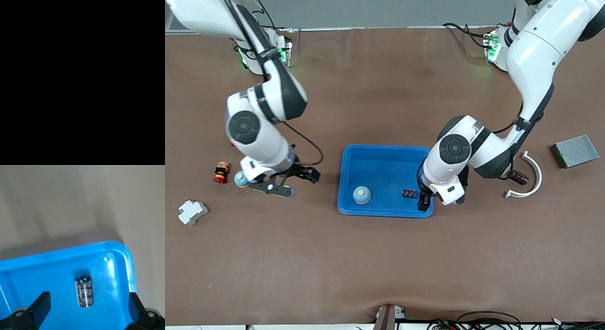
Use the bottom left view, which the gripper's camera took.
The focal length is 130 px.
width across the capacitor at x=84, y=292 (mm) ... 27
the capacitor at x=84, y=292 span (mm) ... 52
